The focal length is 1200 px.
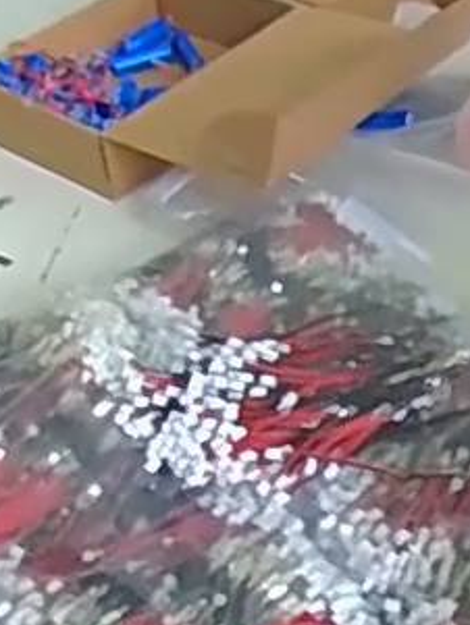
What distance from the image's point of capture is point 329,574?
0.522m

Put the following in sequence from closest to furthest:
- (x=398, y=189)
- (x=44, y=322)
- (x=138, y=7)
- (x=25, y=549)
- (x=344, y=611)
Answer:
(x=344, y=611) < (x=25, y=549) < (x=44, y=322) < (x=398, y=189) < (x=138, y=7)

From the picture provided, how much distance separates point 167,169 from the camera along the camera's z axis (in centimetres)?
81.9

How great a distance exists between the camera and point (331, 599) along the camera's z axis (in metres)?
0.511

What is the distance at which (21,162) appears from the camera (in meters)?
0.893

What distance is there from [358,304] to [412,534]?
17.0 centimetres

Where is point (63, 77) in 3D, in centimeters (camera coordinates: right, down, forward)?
(-12.4, -17.0, 88.6)

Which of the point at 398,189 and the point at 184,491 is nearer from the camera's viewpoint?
the point at 184,491

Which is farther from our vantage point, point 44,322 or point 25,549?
point 44,322

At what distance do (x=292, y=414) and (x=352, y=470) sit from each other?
1.54 inches

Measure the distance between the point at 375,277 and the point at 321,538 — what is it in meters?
0.193

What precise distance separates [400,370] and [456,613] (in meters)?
0.134

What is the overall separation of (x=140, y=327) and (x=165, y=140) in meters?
0.193

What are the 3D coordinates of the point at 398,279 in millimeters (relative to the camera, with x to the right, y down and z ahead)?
(93, -19, 680)

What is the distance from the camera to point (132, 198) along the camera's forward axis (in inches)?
33.30

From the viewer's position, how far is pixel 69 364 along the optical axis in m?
0.626

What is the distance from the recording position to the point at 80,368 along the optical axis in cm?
62.4

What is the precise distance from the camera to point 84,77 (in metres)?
0.885

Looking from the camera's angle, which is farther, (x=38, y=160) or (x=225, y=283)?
(x=38, y=160)

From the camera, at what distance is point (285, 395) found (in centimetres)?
57.2

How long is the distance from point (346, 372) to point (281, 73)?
0.769ft

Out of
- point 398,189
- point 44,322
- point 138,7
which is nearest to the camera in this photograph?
point 44,322

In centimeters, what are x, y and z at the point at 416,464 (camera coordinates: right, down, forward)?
(8.6, 7.2, 56.2)
